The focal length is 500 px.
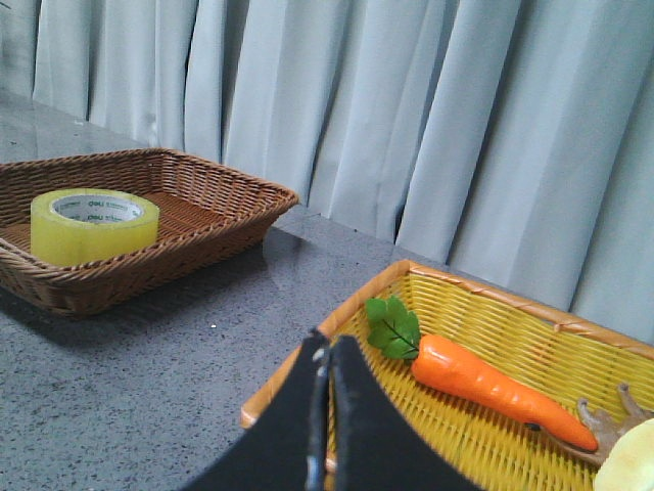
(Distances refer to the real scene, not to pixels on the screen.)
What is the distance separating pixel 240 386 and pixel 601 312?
0.471m

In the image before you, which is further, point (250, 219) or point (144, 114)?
point (144, 114)

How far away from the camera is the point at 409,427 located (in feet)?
0.250

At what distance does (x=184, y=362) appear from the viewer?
390 mm

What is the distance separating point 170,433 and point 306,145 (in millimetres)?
516

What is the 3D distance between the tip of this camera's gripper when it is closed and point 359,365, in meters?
0.023

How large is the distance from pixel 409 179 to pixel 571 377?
33.9cm

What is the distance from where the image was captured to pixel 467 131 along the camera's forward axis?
24.91 inches

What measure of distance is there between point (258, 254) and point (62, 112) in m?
0.702

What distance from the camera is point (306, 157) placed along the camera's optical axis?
30.25 inches

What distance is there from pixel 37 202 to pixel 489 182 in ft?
1.689

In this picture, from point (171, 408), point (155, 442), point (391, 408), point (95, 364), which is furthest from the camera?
point (95, 364)

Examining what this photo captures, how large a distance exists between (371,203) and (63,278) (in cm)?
44.2

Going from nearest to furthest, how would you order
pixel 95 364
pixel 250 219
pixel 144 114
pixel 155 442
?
1. pixel 155 442
2. pixel 95 364
3. pixel 250 219
4. pixel 144 114

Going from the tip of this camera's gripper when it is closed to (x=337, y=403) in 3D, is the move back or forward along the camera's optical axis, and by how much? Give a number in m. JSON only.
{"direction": "back", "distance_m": 0.028}

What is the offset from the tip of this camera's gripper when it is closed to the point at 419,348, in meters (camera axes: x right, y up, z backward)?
(0.072, -0.061, -0.292)

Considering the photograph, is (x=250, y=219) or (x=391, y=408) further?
(x=250, y=219)

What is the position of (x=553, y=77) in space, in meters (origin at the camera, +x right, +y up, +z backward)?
(0.257, 0.182, -0.583)

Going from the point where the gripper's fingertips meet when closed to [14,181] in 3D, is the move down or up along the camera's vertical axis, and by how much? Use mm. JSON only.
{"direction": "up", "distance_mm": 87}

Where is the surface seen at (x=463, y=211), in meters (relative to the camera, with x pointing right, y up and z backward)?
(0.180, 0.032, -0.682)

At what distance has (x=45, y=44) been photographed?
3.329 feet

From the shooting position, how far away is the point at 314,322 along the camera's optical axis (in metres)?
0.482

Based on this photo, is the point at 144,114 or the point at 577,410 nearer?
the point at 577,410

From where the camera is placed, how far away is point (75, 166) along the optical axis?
22.92 inches

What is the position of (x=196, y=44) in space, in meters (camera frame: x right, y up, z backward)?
(-0.216, 0.306, -0.809)

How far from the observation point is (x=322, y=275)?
22.84 inches

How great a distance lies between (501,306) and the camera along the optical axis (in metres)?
0.458
